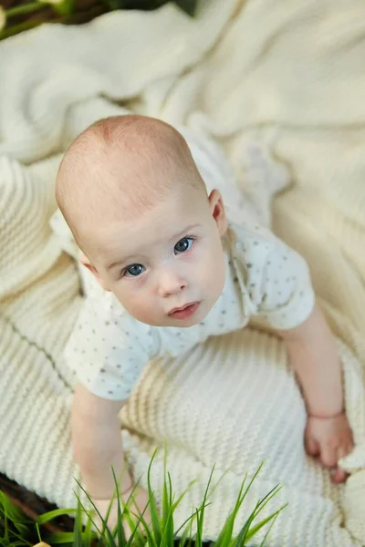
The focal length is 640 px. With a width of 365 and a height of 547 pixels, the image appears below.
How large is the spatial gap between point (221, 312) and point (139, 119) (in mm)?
295

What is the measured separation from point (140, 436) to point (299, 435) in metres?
0.24

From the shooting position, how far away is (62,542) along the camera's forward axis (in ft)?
2.77

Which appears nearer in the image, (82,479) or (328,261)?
(82,479)

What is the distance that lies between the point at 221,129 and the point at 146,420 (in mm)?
553

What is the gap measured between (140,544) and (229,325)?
0.31 m

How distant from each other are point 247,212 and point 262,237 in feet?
0.56

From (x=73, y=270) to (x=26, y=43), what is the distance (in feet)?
1.38

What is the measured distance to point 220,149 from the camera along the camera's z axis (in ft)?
3.71

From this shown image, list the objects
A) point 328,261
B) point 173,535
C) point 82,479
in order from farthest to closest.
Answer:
point 328,261 > point 82,479 > point 173,535

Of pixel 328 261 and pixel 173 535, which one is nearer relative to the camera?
pixel 173 535

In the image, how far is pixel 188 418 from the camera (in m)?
0.92

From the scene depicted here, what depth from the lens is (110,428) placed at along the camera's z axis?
86 cm

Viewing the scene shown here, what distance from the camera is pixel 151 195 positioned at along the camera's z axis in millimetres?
641

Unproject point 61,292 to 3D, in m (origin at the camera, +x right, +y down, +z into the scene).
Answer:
(-0.20, 0.03, 1.06)

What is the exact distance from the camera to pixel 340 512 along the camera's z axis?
35.8 inches

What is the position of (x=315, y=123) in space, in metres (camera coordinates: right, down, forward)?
(0.24, -0.27, 1.14)

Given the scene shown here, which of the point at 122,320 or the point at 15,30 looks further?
the point at 15,30

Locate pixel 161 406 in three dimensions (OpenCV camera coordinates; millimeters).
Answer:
(-31, 194, 934)

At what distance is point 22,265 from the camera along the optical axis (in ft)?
3.43

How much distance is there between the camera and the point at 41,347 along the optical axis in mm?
1015

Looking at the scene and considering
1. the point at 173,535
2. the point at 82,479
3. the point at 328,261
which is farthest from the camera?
the point at 328,261

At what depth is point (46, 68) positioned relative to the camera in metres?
1.16
